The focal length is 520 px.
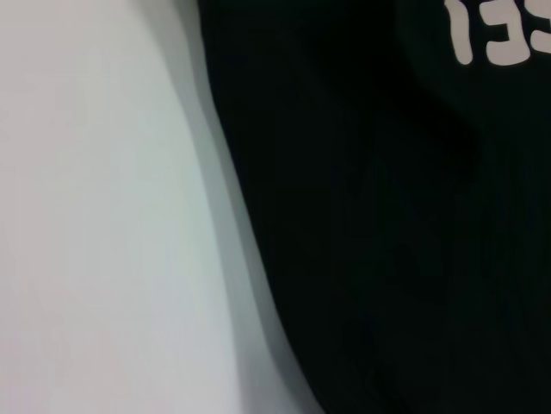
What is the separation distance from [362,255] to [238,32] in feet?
0.325

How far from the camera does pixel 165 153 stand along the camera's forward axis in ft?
0.607

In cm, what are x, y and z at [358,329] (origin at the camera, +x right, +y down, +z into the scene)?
(3.4, 4.5, 19.9)

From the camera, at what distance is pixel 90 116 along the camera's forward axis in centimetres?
17.6

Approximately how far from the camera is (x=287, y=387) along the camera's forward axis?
188 millimetres

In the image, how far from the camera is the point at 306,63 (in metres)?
0.214

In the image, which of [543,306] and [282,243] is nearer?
[282,243]

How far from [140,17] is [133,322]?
10.8 cm

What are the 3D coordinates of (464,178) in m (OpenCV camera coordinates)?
(0.087, -0.014, 0.235)

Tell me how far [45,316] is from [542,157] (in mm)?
234

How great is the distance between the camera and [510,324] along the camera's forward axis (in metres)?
0.228

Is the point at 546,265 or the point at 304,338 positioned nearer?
the point at 304,338

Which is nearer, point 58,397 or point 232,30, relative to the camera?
point 58,397

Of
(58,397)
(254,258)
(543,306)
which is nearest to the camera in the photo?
(58,397)

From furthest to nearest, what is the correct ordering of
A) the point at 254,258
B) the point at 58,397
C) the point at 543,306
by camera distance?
the point at 543,306 > the point at 254,258 > the point at 58,397

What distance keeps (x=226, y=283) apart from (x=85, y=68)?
3.45 inches

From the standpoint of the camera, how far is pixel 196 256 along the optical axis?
0.598ft

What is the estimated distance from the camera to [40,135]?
0.551ft

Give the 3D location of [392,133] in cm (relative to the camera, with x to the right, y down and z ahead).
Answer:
(5.2, -3.3, 22.5)

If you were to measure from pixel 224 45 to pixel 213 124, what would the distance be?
31mm

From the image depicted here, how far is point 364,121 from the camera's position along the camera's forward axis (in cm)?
22.1

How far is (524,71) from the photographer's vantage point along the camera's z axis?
0.892 ft
